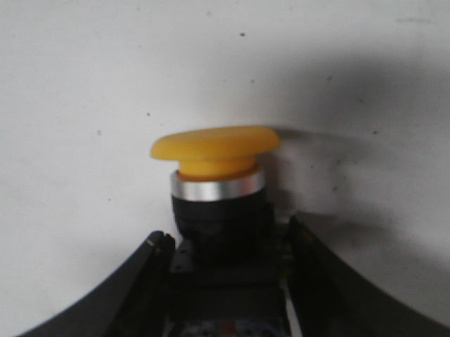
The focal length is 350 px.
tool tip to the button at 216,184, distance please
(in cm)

3.5 cm

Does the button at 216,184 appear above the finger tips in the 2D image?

yes

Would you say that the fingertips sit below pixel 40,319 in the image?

no

